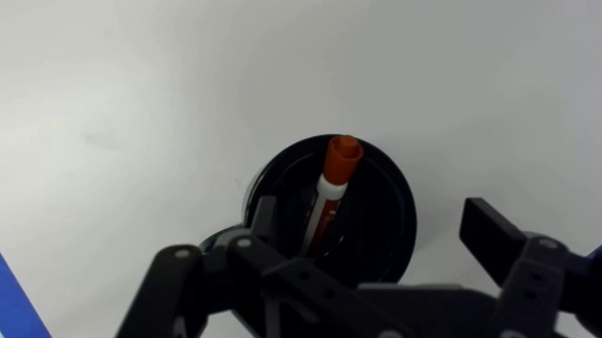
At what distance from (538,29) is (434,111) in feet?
0.478

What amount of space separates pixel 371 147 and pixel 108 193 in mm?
191

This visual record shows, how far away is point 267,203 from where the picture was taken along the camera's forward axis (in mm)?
146

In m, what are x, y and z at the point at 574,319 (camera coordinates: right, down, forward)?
(0.275, 0.152, 0.351)

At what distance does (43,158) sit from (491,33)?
39.2 cm

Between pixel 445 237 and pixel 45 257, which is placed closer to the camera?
pixel 45 257

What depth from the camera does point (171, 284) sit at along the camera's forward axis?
3.70 inches

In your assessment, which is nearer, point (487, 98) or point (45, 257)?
point (45, 257)

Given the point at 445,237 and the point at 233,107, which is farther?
the point at 445,237

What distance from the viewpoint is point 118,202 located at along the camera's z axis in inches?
9.94

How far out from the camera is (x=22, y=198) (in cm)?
23.9

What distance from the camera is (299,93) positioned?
28.5 centimetres

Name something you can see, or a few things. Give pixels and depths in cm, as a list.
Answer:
- marker (331,188): 19.6 cm

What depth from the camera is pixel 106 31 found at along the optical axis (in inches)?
9.91

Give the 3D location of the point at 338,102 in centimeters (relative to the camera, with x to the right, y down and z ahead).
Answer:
(3.0, -5.8, 29.3)

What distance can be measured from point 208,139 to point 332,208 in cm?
12.0

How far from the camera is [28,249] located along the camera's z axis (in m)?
0.239

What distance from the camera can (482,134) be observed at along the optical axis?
0.327 metres
